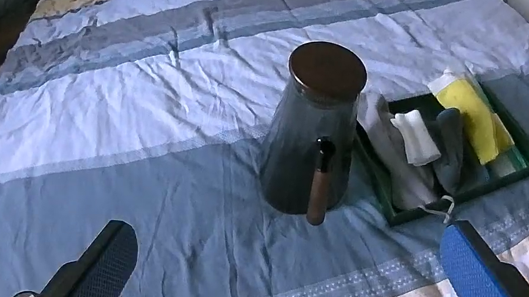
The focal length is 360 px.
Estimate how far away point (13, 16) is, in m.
1.373
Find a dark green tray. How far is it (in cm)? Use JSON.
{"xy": [526, 159], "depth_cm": 54.3}
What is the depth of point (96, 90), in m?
0.764
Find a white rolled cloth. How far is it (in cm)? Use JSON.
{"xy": [416, 137], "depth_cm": 54.2}
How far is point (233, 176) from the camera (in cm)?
57.6
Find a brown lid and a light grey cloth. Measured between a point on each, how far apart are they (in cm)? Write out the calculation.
Brown lid: at (327, 70), depth ≈ 39.0 cm
Light grey cloth: at (380, 123), depth ≈ 56.9 cm
Gap across the image ≈ 12.1 cm
Depth gap = 56.9 − 39.0 = 17.9 cm
Total distance = √(gap across the image² + depth gap²) = √(12.1² + 17.9²) = 21.6 cm
